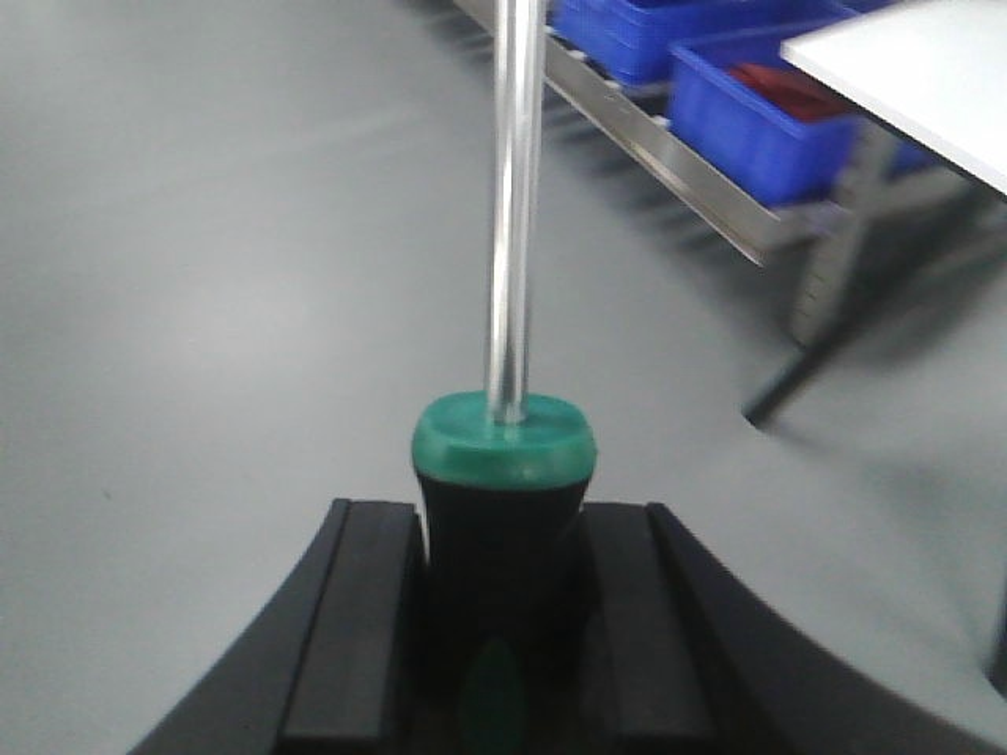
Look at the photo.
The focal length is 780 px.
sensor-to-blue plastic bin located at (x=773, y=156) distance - 129.3 centimetres
